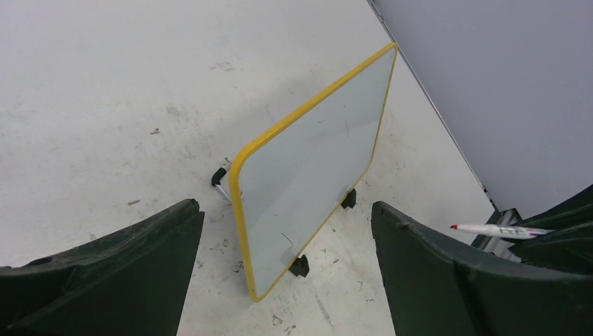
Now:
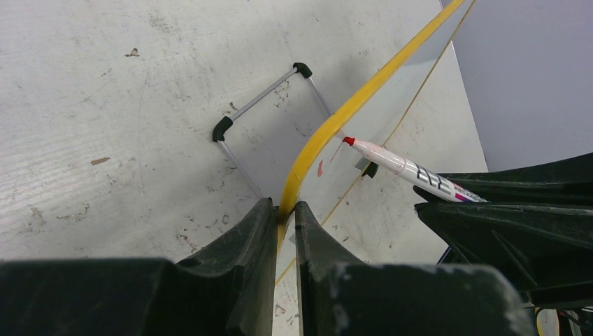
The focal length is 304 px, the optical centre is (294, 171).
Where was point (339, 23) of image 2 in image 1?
[311, 92]
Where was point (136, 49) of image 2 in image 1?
[157, 129]
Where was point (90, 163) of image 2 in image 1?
[127, 204]
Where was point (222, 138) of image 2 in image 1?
[218, 183]
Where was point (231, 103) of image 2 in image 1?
[226, 158]
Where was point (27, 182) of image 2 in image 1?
[88, 217]
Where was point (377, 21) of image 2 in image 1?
hidden
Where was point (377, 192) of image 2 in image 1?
[363, 220]
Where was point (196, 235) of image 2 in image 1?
[202, 255]
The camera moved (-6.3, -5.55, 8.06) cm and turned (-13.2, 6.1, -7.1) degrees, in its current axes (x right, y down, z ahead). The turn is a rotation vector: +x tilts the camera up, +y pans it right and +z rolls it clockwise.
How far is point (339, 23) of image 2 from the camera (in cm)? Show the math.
Same point in image 1: (311, 92)
Lens distortion: small
Without the rotation = (311, 92) rotated by (13.2, -6.1, 7.1) degrees = (294, 12)
Parallax in x = 294 − 339 = -45 px
Pixels from centre = 294 − 294 = 0 px
Depth = (focal length × move right − pixels from centre × move ahead) / parallax = (304 × (-6.3) − 0 × 8.06) / (-45) = (-1915.2 − 0) / (-45) = -1915.2 / (-45) = 42.6 cm
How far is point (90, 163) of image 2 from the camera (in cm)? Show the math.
Same point in image 1: (127, 204)
Lens distortion: small
Without the rotation = (127, 204) rotated by (13.2, -6.1, 7.1) degrees = (82, 109)
Parallax in y = 109 − 163 = -54 px
Pixels from centre = 109 − 171 = -62 px
Depth = (focal length × move down − pixels from centre × move ahead) / parallax = (304 × (-5.55) − (-62) × 8.06) / (-54) = (-1687.2 − (-499.72)) / (-54) = -1187.48 / (-54) = 22.0 cm
